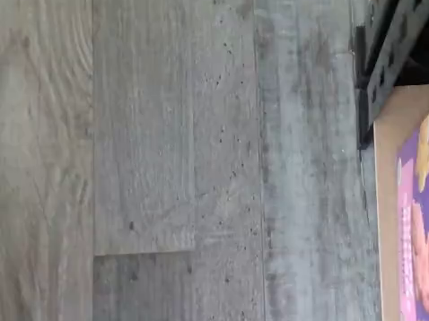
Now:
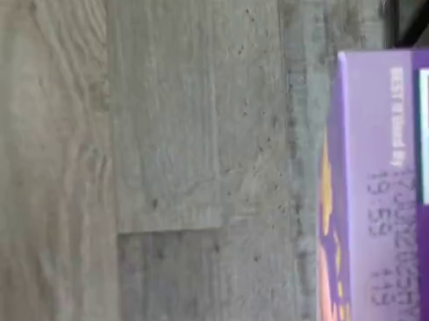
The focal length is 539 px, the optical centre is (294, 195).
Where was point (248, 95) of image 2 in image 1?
[223, 122]
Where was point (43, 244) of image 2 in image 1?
[23, 264]
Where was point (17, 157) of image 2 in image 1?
[4, 181]
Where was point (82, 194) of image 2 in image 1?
[62, 216]
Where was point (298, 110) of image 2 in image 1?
[271, 137]
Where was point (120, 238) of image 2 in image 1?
[96, 261]
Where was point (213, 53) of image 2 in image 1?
[191, 83]
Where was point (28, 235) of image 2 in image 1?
[9, 255]
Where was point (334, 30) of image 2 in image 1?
[306, 62]
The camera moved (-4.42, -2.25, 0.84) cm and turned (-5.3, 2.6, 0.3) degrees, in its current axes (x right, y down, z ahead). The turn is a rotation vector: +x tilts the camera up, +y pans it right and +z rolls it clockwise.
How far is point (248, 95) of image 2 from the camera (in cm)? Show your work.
In image 1: (223, 122)
Lens distortion: small
Corrected for the turn = (223, 122) rotated by (5.3, -2.6, -0.3) degrees = (196, 70)
Parallax in x = 196 - 248 = -52 px
Pixels from centre = 196 - 294 = -98 px
Depth = (focal length × move right - pixels from centre × move ahead) / parallax = (539 × (-4.42) - (-98) × 0.84) / (-52) = (-2382.38 - (-82.32)) / (-52) = -2300.06 / (-52) = 44.2 cm
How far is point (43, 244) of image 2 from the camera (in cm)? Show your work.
In image 1: (23, 264)
Lens distortion: small
Corrected for the turn = (23, 264) rotated by (5.3, -2.6, -0.3) degrees = (-6, 216)
Parallax in x = -6 - 43 = -49 px
Pixels from centre = -6 - 294 = -300 px
Depth = (focal length × move right - pixels from centre × move ahead) / parallax = (539 × (-4.42) - (-300) × 0.84) / (-49) = (-2382.38 - (-252)) / (-49) = -2130.38 / (-49) = 43.5 cm
